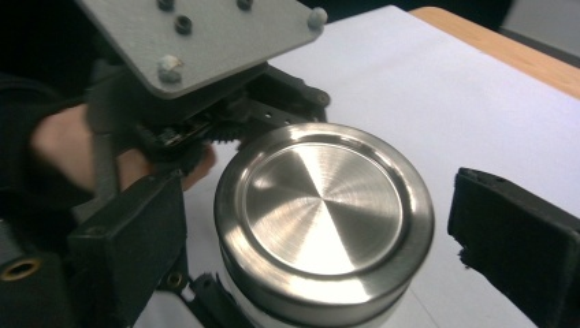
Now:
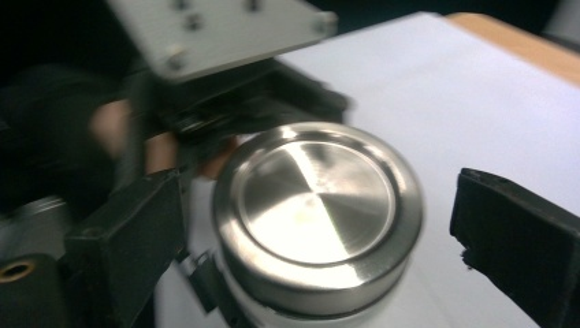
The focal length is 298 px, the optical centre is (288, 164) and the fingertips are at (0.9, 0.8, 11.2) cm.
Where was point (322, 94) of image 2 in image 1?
[305, 92]
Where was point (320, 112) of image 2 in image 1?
[301, 110]
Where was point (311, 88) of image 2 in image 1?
[294, 86]
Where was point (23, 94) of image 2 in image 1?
out of view
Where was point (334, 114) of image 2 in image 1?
[315, 111]
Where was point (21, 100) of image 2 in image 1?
out of view
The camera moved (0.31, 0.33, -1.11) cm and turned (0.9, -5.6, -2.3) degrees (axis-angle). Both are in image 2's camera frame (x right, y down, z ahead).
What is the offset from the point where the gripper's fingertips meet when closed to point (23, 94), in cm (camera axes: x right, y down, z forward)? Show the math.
In image 1: out of view, so can't triangulate
Estimated depth: about 22.4 cm
Right of the camera: about -20.1 cm
Down from the camera: about -5.3 cm
From the fingertips = (right, down, depth) - fingertips = (-20.1, -5.3, 22.4) - (0.9, 0.8, 11.2) = (-21.0, -6.1, 11.2) cm
Would the fingertips close on that exact spot? no
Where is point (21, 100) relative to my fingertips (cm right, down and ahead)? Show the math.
In image 1: out of view, so can't triangulate
Estimated depth: about 22.4 cm
Right of the camera: about -20.3 cm
Down from the camera: about -4.9 cm
From the fingertips = (right, down, depth) - fingertips = (-20.3, -4.9, 22.4) - (0.9, 0.8, 11.2) = (-21.2, -5.7, 11.2) cm
Would the fingertips close on that exact spot? no
